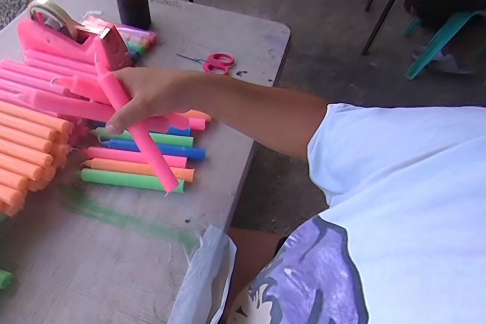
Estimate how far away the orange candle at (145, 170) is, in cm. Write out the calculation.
Opposite edges: (82, 163), (194, 176)
Physical span: about 16.9 cm
Apparent span = sqrt((194 - 82)^2 + (176 - 163)^2) = 113 px
Focal length: about 310 px
Distance from the camera = focal length * physical span / apparent span = 310 * 16.9 / 113 = 46.4 cm
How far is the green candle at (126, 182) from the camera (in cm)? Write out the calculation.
Opposite edges: (79, 174), (184, 186)
Physical span: about 15.8 cm
Apparent span = sqrt((184 - 79)^2 + (186 - 174)^2) = 106 px
Distance from the camera = focal length * physical span / apparent span = 310 * 15.8 / 106 = 46.2 cm
